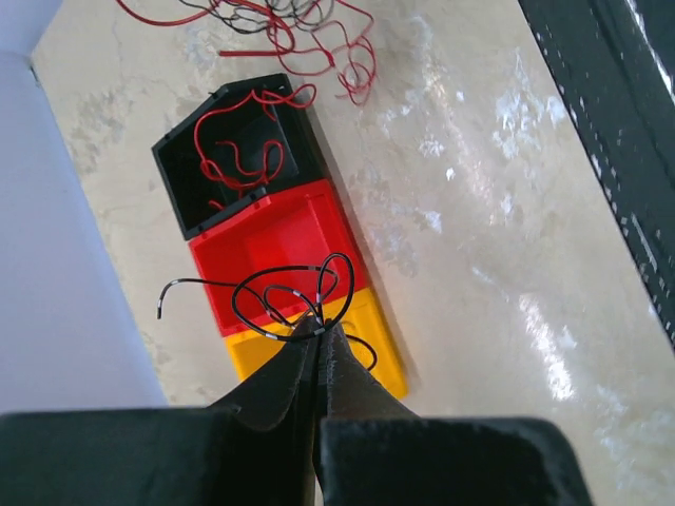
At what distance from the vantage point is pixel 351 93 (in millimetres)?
426

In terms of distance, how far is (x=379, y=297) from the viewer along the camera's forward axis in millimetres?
453

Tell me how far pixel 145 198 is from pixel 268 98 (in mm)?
314

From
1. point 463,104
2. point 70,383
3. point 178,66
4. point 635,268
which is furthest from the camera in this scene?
point 70,383

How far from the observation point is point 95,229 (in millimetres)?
718

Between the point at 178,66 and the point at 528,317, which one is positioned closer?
the point at 528,317

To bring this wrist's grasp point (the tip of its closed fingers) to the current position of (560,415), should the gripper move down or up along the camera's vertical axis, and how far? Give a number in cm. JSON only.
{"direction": "down", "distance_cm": 12.4}

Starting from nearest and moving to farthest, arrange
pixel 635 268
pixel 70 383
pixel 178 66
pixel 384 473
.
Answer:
1. pixel 384 473
2. pixel 635 268
3. pixel 178 66
4. pixel 70 383

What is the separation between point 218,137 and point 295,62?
130 millimetres

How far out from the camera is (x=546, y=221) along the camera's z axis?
0.356 meters

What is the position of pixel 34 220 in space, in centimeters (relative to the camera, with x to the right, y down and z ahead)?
(-51.4, -5.9, 67.4)

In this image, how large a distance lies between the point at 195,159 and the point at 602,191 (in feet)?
1.462

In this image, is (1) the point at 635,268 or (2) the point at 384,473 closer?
(2) the point at 384,473

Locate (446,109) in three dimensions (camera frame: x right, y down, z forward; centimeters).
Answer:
(9.5, -13.7, 38.1)

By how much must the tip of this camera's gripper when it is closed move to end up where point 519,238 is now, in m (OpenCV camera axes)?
(0.166, -0.040, 0.221)

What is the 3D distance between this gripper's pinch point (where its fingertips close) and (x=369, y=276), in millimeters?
308

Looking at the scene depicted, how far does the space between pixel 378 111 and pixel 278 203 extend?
0.137 meters

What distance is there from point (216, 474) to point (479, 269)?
1.262 feet

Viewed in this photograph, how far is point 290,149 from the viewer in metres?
0.424

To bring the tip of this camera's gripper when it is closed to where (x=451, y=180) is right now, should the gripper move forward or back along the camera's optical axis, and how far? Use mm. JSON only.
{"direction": "forward", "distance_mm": 243}

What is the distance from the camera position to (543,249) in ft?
1.184

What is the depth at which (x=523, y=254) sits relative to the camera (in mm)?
370

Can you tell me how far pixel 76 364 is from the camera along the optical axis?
0.649 metres

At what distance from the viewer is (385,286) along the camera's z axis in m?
0.446

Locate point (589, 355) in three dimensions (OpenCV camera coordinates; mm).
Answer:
(215, 87, 358)

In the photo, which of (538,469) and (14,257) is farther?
(14,257)

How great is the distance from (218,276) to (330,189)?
17.4 cm
